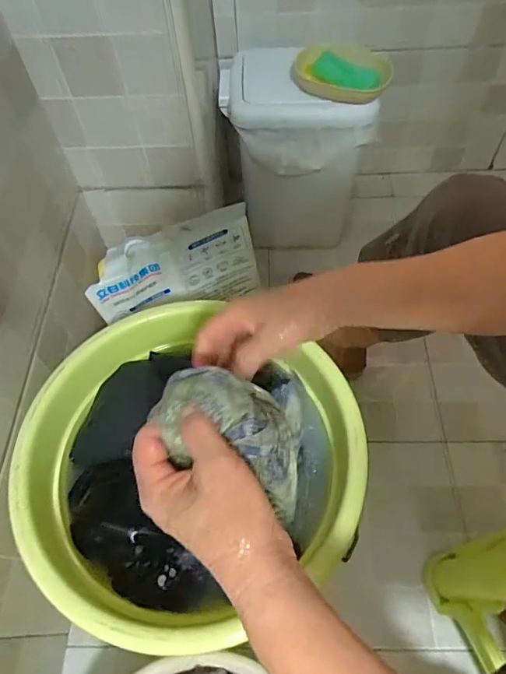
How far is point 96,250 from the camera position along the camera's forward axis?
78.3 cm

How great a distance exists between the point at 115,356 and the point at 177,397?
272 millimetres

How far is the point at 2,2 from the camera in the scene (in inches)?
20.28

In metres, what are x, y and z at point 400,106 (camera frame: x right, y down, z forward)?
(0.325, -0.509, 1.030)

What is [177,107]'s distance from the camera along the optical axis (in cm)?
62.8

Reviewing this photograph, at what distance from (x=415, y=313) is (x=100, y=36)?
19.13 inches

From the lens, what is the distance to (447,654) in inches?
25.23

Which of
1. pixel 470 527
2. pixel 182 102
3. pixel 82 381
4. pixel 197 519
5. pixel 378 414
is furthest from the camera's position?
pixel 378 414

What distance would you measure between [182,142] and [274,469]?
0.505 m

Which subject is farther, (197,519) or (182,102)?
(182,102)

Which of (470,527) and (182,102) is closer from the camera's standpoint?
(182,102)

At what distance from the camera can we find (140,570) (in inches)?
18.89

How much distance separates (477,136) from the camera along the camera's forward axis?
3.702ft

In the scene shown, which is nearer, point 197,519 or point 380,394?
point 197,519

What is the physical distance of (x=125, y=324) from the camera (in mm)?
563

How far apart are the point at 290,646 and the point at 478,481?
63.3 cm

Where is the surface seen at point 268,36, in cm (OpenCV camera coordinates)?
(2.9, -58.3, 90.8)

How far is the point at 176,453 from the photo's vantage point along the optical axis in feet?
1.013

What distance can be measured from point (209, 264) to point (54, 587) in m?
0.492

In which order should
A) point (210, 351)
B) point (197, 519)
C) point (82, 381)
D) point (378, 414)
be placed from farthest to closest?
1. point (378, 414)
2. point (82, 381)
3. point (210, 351)
4. point (197, 519)

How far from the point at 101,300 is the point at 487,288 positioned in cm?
53.8

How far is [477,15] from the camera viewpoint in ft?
2.940

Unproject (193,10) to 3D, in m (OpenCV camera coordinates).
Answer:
(-0.108, -0.591, 0.845)
